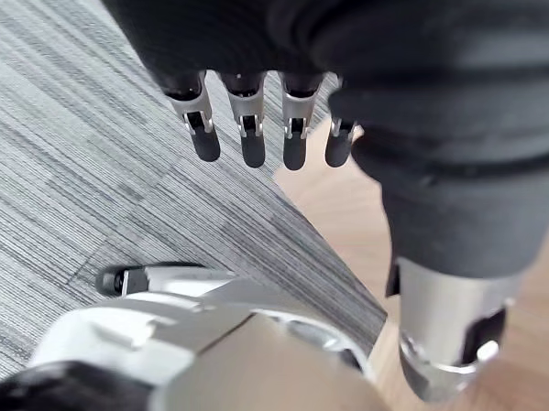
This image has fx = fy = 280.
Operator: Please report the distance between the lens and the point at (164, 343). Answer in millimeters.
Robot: 124 millimeters
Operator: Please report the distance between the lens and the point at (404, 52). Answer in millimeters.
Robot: 43 millimeters
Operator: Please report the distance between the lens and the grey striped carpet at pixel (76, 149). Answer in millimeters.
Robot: 527 millimeters
